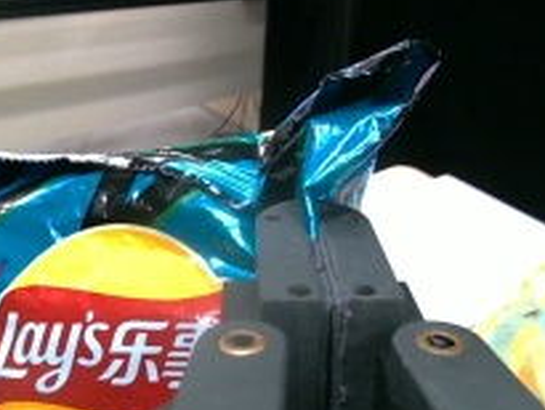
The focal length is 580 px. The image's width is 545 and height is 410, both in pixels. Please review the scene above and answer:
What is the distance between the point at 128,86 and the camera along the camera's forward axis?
5.789 ft

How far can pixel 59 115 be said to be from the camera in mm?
1624

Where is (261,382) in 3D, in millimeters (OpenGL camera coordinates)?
(-1, -19, -63)

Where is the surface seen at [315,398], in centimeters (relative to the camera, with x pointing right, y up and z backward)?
(0.6, -2.7, -8.2)

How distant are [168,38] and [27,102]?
1.624 feet

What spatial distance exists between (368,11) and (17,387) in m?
1.597

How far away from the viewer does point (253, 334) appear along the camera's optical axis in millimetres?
72

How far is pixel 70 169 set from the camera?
0.426ft

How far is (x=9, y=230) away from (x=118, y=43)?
5.480 ft

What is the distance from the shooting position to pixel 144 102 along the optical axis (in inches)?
72.46

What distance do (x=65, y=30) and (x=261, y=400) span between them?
1633mm

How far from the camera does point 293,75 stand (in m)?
1.587

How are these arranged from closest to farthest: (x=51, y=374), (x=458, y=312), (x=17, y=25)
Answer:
(x=51, y=374) → (x=458, y=312) → (x=17, y=25)

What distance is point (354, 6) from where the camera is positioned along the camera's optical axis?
1.533m

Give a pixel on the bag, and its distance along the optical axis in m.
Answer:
(89, 320), 0.106 m

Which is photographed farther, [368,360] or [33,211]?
[33,211]

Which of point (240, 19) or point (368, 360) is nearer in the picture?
point (368, 360)

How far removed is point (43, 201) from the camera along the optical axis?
12.3cm
